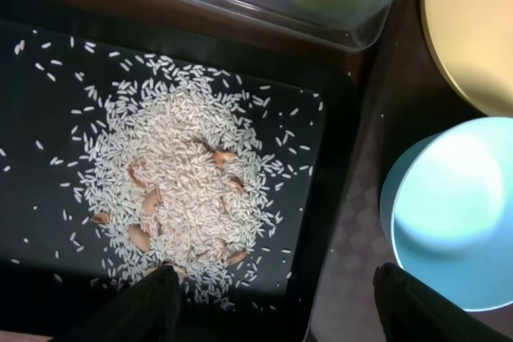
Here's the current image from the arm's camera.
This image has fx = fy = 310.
Along the camera's viewing axis, the black tray at pixel (18, 109) is 195 mm out.
You point straight at the black tray at pixel (18, 109) after moving 164 mm to the left and 22 mm up.
